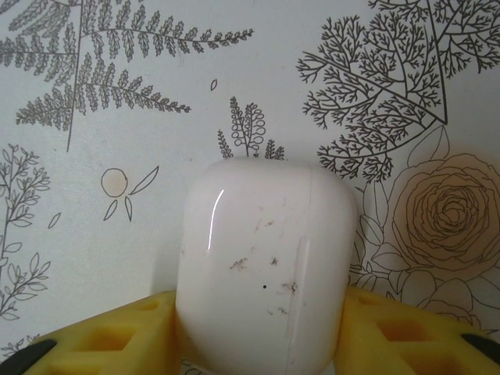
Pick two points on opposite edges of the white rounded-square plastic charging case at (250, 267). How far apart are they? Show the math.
True size ≈ 4.3 cm
Edges: (179, 260), (347, 277)
Size in pixels = sqrt((347 - 179)^2 + (277 - 260)^2) = 169 px
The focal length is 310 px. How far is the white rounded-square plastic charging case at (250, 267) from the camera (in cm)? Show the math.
Depth = focal length * true size / size in pixels = 310 * 4.3 / 169 = 7.9 cm
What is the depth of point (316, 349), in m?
0.075
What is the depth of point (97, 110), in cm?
8.7
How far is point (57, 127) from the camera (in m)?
0.087
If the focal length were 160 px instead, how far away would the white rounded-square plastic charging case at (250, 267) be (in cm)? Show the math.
Depth = focal length * true size / size in pixels = 160 * 4.3 / 169 = 4.1 cm
